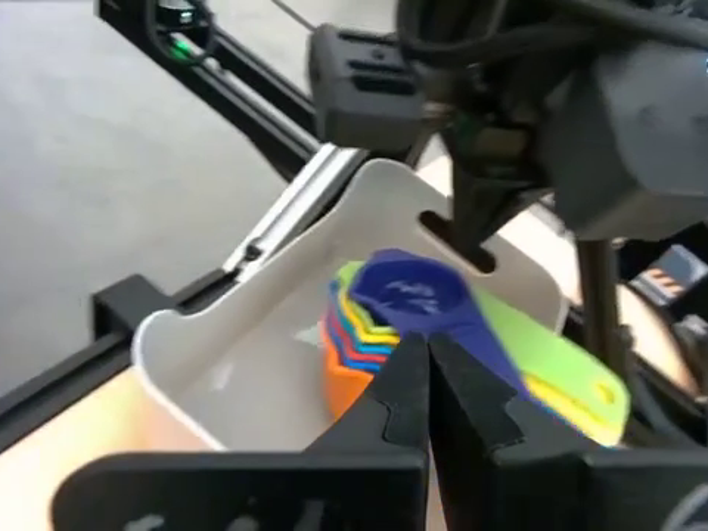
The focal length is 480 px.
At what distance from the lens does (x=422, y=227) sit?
1.008 feet

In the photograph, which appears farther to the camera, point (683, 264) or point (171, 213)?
point (171, 213)

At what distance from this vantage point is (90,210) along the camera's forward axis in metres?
1.308

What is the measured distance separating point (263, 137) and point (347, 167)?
0.121 metres

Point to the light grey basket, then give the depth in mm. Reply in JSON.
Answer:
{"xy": [248, 376], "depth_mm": 243}

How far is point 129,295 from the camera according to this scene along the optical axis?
0.825ft

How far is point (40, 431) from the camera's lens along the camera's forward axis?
0.671 feet

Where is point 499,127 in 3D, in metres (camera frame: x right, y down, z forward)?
(0.055, -0.052, 0.177)

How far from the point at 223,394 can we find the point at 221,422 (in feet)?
0.046

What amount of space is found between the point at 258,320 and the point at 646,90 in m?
0.204

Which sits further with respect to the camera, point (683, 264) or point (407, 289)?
point (683, 264)

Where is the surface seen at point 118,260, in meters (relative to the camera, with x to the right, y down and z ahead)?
(-0.584, -0.013, 1.227)

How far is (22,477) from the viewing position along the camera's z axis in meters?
0.192

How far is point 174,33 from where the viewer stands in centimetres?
41.0

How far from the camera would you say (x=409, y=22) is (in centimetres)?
17.7

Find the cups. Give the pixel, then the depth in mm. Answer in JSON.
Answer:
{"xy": [396, 317], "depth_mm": 212}

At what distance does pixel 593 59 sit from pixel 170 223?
1356 mm

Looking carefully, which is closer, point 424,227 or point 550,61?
point 550,61

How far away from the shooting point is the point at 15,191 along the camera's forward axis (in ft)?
4.142
